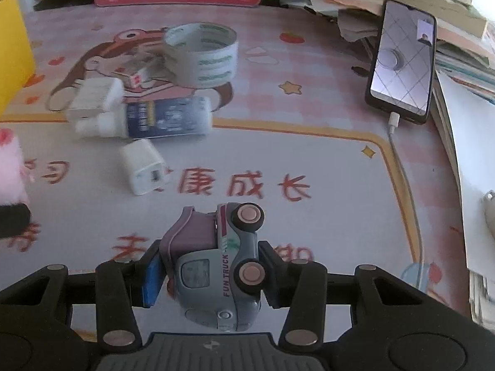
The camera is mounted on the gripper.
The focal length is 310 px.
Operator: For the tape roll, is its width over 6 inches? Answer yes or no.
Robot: no
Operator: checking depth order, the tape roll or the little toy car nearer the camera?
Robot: Going with the little toy car.
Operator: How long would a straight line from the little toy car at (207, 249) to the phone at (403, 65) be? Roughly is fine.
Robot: approx 12 inches
